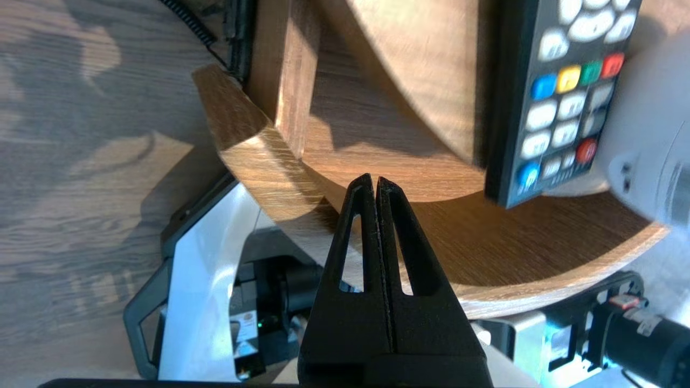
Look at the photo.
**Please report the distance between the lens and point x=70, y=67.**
0.539 meters

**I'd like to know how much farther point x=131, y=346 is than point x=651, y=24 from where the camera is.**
0.369 meters

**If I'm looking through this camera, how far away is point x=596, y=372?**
0.534 meters

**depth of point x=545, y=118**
0.120 meters

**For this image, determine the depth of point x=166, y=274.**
0.491 meters

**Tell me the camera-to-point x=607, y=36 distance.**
0.117 meters

